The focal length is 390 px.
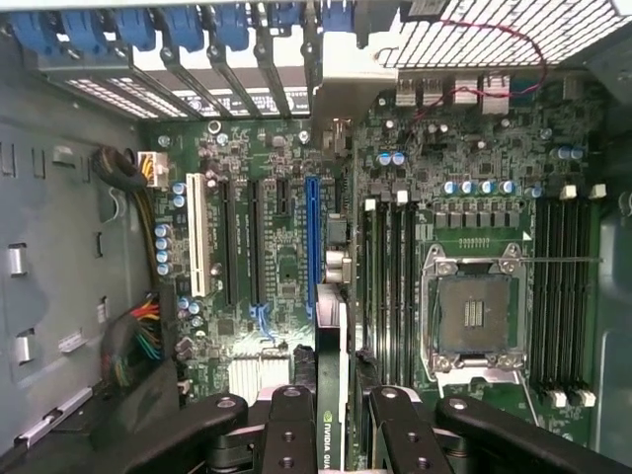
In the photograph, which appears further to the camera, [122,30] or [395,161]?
[395,161]

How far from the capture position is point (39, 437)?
0.561 ft

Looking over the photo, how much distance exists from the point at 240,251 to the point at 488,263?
7.00 inches

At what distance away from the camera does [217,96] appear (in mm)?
222

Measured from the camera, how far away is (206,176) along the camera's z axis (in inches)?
10.56

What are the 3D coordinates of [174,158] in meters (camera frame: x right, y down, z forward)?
(-0.101, -0.059, 0.277)

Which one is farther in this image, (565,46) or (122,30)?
(565,46)

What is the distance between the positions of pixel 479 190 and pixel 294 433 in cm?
23.6

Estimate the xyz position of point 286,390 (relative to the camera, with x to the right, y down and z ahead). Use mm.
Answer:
(-8, 42, 110)

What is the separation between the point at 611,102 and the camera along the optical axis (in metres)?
0.261

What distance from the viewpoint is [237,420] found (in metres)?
0.094

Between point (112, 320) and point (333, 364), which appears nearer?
point (333, 364)

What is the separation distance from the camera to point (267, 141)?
0.276m

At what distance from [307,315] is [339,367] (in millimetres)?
155

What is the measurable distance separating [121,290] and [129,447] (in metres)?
0.192

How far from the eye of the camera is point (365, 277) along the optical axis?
0.924 feet

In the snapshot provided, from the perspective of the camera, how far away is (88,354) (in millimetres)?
212

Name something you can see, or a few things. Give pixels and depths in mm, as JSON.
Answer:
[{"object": "empty processor socket", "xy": [474, 311], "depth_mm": 283}, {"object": "gpu", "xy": [331, 396], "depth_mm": 128}]
